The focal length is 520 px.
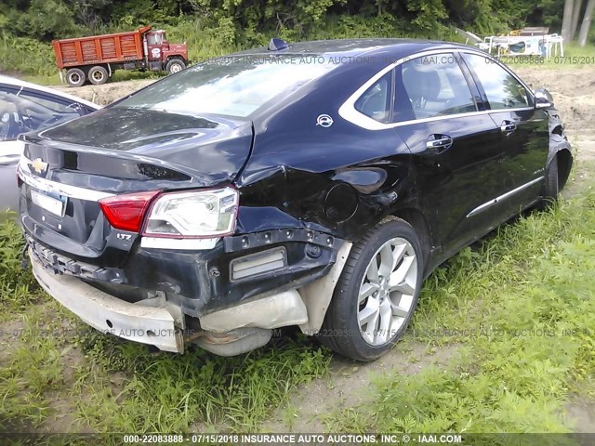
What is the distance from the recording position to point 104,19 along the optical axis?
22828mm

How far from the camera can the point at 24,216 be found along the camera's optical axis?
2.67 metres

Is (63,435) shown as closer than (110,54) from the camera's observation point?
Yes

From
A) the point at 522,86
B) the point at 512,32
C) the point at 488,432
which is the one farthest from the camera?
the point at 512,32

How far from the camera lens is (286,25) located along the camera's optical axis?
21.5 metres

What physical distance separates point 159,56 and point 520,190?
562 inches

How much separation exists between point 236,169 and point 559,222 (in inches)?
129

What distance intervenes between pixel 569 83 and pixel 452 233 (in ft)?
42.4

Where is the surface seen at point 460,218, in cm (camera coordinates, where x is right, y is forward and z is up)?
(104, 329, 3)

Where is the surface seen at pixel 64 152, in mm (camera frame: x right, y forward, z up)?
(-1020, 2256, 307)

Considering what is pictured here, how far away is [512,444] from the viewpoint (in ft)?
6.93

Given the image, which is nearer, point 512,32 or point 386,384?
point 386,384

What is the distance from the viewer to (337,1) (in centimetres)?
2161

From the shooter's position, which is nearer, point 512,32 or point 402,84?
point 402,84

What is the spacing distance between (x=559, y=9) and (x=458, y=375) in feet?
112

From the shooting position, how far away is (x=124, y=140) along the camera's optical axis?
2.25 metres

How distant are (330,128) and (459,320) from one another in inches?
58.5

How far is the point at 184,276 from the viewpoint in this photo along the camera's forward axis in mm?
2010

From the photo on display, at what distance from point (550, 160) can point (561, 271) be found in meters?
1.59

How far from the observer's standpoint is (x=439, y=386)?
96.5 inches

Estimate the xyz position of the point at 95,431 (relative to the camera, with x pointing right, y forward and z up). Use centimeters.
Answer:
(-95, 241, -98)

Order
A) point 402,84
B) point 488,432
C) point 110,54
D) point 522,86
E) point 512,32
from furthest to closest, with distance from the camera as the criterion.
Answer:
point 512,32
point 110,54
point 522,86
point 402,84
point 488,432

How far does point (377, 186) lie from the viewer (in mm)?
2611
